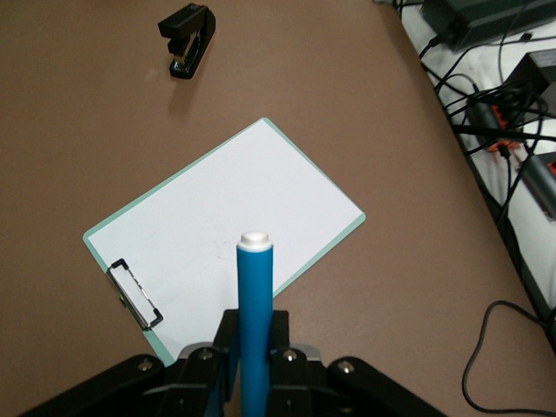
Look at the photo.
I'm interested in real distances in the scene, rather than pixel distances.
Prompt: How far would I have to move to get from point (155,331) to point (339,33) in a straight line? Tell me briefly.
Response: Roughly 0.570 m.

Prompt: Depth estimate for point (339,33), please. Tell me briefly.
Response: Approximately 0.607 m.

Prompt: Tell me the distance from the camera to point (31,145). Tell me briefly.
Response: Close to 0.490 m.

Prompt: How far does the camera sit from point (378,319)? Tell me briefly.
Response: Estimated at 0.402 m.

Prompt: How much more depth does point (430,184) have than point (155,331)? Tell me briefly.
Response: About 0.095 m.

